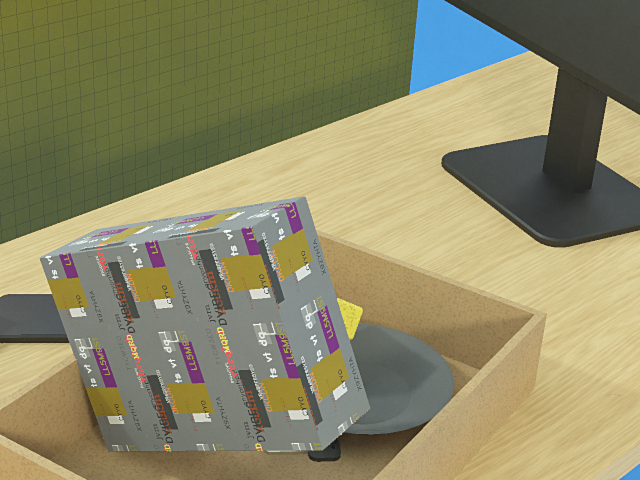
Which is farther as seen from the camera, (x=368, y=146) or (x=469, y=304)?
(x=368, y=146)

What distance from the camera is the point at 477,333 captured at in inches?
42.10

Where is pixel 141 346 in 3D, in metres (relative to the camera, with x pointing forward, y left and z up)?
(0.897, 0.125, -0.075)

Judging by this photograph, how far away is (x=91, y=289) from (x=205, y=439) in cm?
13.3

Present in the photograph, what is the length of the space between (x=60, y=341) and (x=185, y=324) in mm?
258

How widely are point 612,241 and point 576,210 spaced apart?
0.055 meters

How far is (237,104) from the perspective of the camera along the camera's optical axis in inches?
70.36

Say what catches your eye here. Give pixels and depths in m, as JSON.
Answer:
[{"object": "box", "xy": [209, 331], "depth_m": 0.855}]

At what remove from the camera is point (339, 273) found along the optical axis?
1128mm

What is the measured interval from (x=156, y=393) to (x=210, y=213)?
0.134 meters

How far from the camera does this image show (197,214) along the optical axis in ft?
2.960

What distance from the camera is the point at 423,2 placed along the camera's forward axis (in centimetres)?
409.1

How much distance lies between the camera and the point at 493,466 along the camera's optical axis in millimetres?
977

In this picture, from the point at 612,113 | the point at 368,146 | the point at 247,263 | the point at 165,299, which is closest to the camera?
the point at 247,263

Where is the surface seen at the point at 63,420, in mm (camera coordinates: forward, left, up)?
(950, 191, -134)

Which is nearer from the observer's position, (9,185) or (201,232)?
(201,232)

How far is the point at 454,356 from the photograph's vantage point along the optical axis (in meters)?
1.093

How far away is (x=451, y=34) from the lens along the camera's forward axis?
3846 mm
